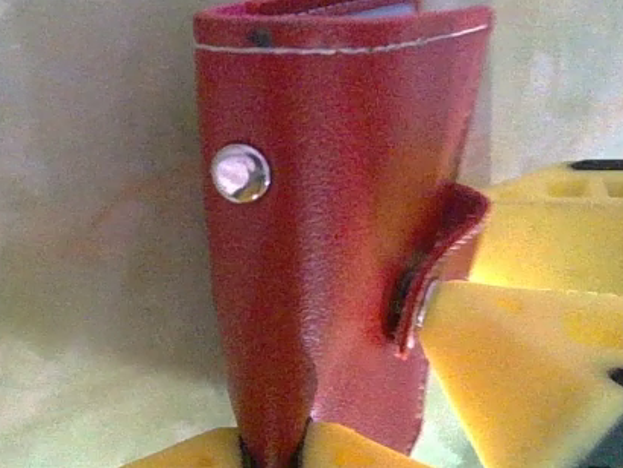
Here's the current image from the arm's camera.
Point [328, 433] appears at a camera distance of 0.087 m.
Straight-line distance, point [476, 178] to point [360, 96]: 0.093 m.
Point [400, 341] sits 0.121 m from the camera.
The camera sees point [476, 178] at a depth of 0.161 m.
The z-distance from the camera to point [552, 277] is 0.149 m.
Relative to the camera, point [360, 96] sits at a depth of 0.076 m.
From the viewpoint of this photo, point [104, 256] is 0.091 m away.
